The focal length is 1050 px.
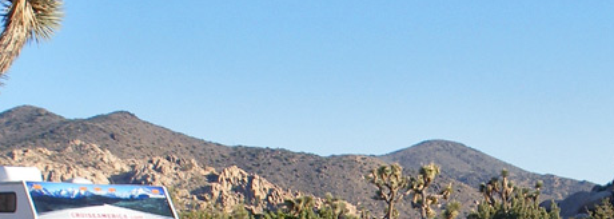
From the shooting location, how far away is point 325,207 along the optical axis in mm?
20900

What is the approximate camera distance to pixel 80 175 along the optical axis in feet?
225

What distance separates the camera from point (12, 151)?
75.9m

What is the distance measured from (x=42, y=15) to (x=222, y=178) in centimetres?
6521

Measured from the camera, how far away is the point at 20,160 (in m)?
70.8

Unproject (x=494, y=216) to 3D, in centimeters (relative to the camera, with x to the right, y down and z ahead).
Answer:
(672, 388, 3739)

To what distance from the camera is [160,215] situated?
1596 cm

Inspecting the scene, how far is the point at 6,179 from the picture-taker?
52.8 feet

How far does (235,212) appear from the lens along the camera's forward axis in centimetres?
3262

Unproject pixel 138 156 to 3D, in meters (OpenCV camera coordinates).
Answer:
(-12.49, 3.60, 82.61)

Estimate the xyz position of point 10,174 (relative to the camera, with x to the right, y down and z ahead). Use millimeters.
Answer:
(-4236, 946, 16180)

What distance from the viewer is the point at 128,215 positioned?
15671 mm

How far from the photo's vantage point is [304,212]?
18.7 m
